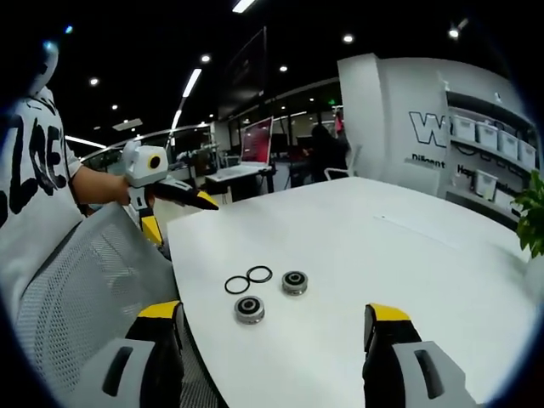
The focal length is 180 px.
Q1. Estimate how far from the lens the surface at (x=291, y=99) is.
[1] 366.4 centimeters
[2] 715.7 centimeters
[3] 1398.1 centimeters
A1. 1

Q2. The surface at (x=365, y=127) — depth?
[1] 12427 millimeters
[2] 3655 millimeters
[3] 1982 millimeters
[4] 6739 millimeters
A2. 3

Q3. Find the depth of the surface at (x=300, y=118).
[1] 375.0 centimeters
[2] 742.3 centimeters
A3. 1

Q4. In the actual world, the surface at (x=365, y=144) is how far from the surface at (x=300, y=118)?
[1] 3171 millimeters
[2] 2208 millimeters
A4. 2

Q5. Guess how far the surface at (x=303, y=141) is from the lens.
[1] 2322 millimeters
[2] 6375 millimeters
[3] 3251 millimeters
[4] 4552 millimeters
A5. 3

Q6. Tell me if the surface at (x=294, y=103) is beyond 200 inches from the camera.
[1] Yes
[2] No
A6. 2

